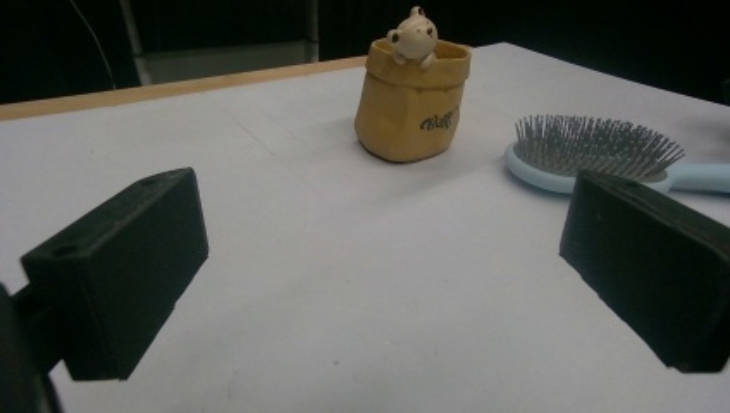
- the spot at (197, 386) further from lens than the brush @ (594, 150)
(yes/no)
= no
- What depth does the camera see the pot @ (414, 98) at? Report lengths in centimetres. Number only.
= 25.9
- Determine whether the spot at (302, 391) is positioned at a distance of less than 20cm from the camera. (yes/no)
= yes
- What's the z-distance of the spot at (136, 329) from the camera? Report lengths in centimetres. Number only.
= 6.5
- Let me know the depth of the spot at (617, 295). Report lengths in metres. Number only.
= 0.075
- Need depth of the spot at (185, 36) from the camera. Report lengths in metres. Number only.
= 1.485
